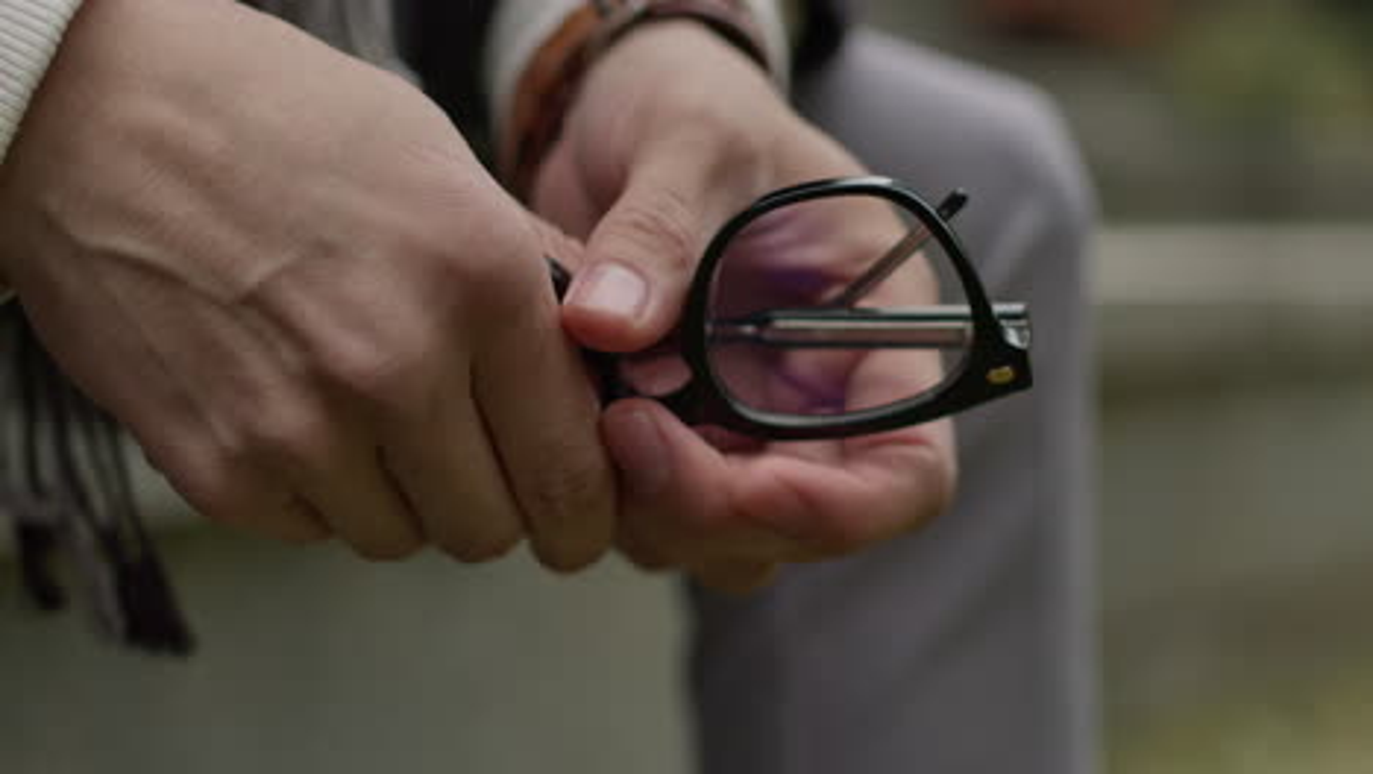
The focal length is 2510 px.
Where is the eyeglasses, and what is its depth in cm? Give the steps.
Pixel: (831, 318)
Edges: (591, 353), (1019, 306)
Size in pixels = sqrt((1019 - 591)^2 + (353 - 306)^2) = 431 px
True size: about 8.2 cm
Depth = focal length * true size / size in pixels = 2510 * 8.2 / 431 = 47.8 cm
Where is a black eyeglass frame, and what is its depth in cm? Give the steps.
Pixel: (946, 400)
Edges: (594, 353), (1022, 341)
Size in pixels = sqrt((1022 - 594)^2 + (353 - 341)^2) = 428 px
True size: about 7.5 cm
Depth = focal length * true size / size in pixels = 2510 * 7.5 / 428 = 44.0 cm
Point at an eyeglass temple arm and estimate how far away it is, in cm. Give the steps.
Pixel: (869, 326)
Edges: (708, 332), (1028, 323)
Size in pixels = sqrt((1028 - 708)^2 + (332 - 323)^2) = 320 px
True size: about 5.8 cm
Depth = focal length * true size / size in pixels = 2510 * 5.8 / 320 = 45.5 cm
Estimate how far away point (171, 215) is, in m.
0.405
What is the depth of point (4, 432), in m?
0.501
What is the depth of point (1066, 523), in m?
0.630
